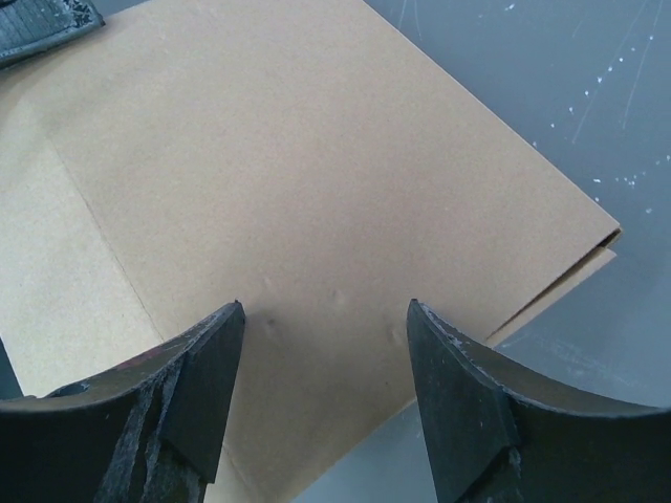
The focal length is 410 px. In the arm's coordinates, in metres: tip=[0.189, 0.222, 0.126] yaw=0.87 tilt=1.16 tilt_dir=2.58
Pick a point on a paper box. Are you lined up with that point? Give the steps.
Paper box: pixel (315, 157)
Where the gripper would land, going straight down: (340, 316)
Offset right in the image ≈ -0.014 m
Offset up in the image ≈ 0.077 m
Image right, in the arm's axes = (cos(yaw), sin(yaw)) = (cos(0.87), sin(0.87)) = (0.645, 0.764)
Image up, in the arm's axes = (-sin(yaw), cos(yaw)) = (-0.764, 0.645)
Move = offset right × image right + offset up × image up = -0.014 × (0.645, 0.764) + 0.077 × (-0.764, 0.645) = (-0.068, 0.039) m
New position = tip + move = (0.189, 0.222) + (-0.068, 0.039) = (0.121, 0.261) m
Length of the move = √((-0.068)² + 0.039²) = 0.078 m
Lined up (within 0.02 m)? 0.078 ≥ 0.02, so no
